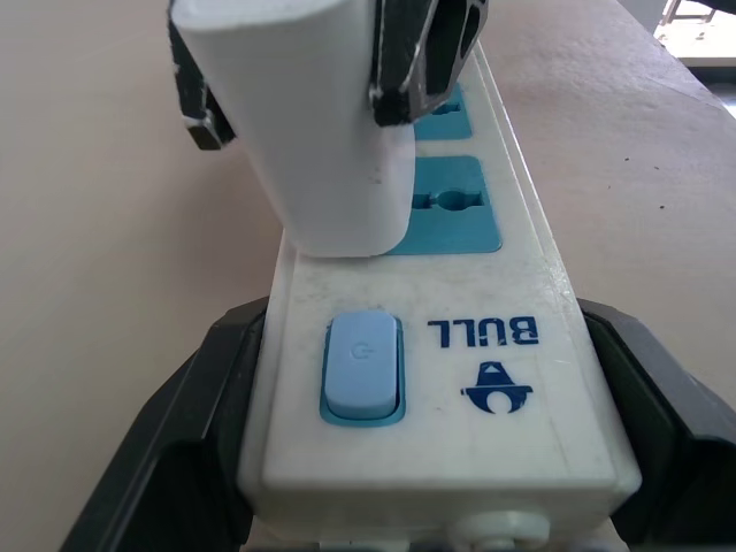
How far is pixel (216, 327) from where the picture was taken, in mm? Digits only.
82
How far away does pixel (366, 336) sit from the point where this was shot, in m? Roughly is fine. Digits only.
0.08
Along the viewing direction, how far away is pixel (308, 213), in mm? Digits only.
74
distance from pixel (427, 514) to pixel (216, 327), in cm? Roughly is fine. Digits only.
5
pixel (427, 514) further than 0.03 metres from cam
Yes
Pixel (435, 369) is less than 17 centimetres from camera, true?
Yes
